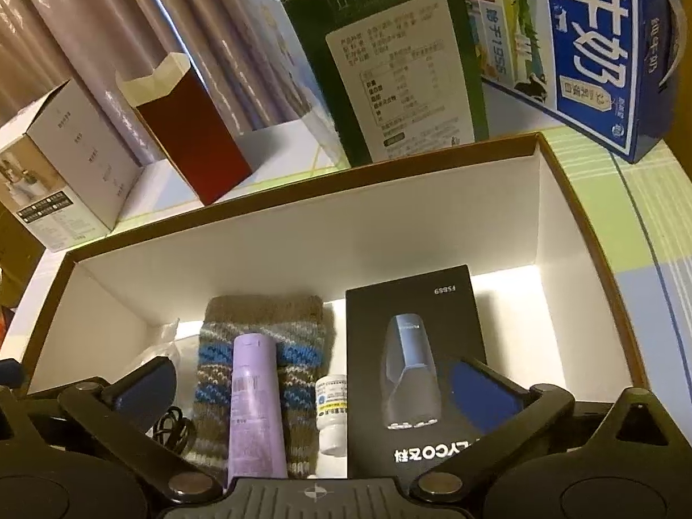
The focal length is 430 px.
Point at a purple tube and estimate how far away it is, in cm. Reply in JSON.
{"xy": [254, 411], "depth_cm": 24.8}
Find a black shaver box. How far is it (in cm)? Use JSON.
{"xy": [415, 354], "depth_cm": 22.3}
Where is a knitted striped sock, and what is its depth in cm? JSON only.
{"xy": [301, 377], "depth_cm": 27.2}
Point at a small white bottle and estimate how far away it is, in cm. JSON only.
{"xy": [332, 411], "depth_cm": 24.1}
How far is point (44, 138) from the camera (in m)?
0.40
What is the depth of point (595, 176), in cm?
29.7
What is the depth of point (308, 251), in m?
0.27
